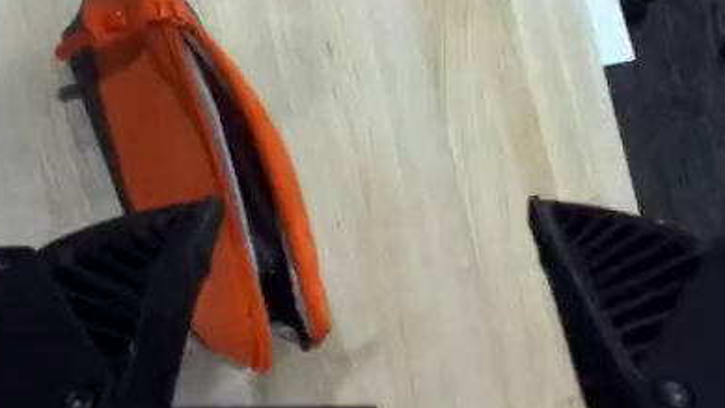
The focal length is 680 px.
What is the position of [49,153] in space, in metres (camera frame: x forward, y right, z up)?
(0.386, -0.177, 0.029)

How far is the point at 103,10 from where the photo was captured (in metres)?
0.341

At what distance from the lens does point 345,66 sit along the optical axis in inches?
18.82

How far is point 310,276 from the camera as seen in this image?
0.359m

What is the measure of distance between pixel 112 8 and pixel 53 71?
3.06 inches

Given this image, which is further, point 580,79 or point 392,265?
point 580,79

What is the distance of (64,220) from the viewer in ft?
1.268

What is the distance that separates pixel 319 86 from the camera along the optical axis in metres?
0.467

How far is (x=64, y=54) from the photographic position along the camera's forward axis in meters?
0.387

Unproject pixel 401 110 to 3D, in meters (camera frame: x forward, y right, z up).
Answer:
(0.495, 0.029, 0.069)

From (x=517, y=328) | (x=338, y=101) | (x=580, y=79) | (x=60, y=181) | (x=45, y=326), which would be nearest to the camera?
(x=45, y=326)

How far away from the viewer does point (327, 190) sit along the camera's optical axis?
461 mm

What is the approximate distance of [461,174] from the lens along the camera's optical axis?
51.3 centimetres

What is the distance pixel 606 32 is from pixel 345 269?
27.99 inches

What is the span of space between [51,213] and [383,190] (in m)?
0.212

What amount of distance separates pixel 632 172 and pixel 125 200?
1763mm

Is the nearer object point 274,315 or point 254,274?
point 254,274

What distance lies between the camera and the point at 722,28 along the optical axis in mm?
2222

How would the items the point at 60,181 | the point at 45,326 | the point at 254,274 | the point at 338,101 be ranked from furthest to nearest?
the point at 338,101 > the point at 60,181 > the point at 254,274 > the point at 45,326

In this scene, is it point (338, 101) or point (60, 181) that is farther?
point (338, 101)

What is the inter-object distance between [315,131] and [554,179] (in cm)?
21.2

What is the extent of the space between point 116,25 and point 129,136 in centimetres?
6.3

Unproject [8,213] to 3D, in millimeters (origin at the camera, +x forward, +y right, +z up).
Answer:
(374, -192, -5)
